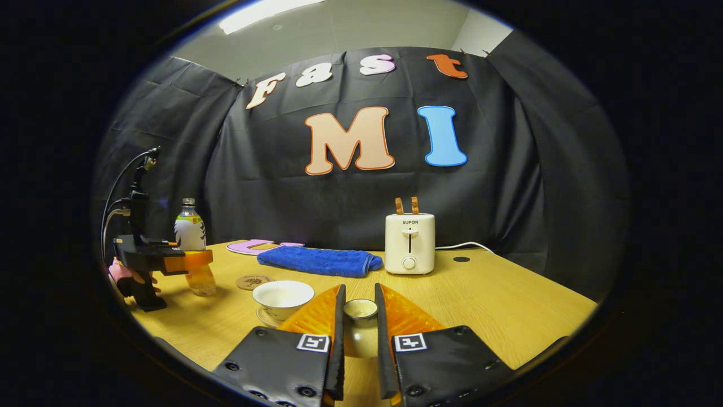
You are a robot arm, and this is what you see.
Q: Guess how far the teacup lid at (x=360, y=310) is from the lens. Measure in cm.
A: 10.1
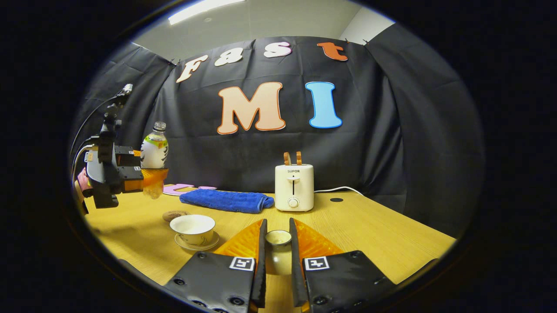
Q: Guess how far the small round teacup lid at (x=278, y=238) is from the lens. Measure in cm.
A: 11.0
